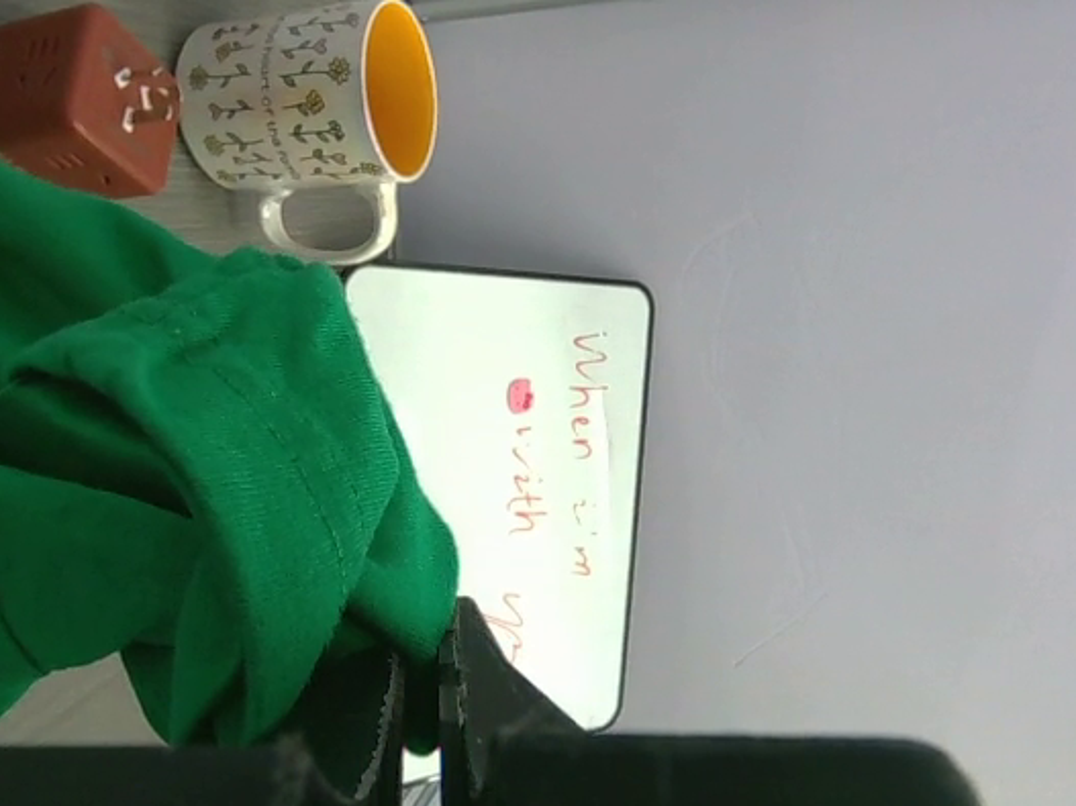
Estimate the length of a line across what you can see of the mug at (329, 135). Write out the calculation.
Actual span ≈ 13.5 cm
Edges: (194, 158), (436, 118)
Apparent span = √((436 - 194)² + (158 - 118)²) = 245 px
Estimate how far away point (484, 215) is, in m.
0.730
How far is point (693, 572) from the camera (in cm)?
76.0
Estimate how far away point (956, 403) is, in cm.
62.8
